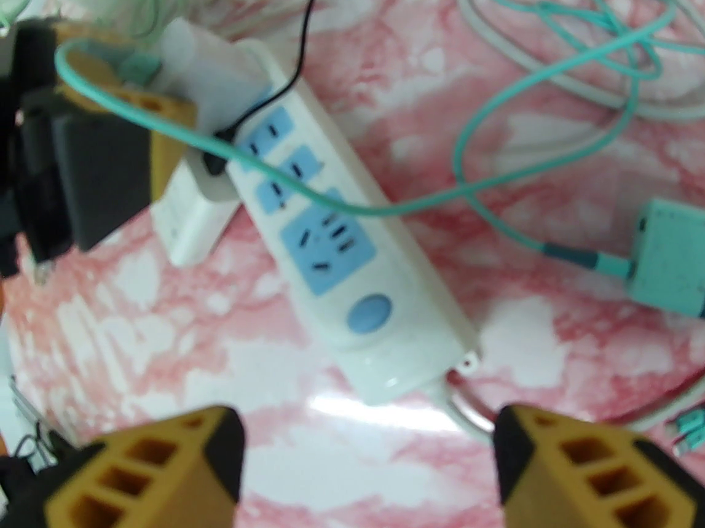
Prompt: Hit the plug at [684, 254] from its left side, as seen in the image: would it move toward the picture's middle?
[A] no [B] yes
Response: A

Prompt: Swinging the camera left or right would put the plug closer to the centre of view. Which is it?
[A] left [B] right
Response: B

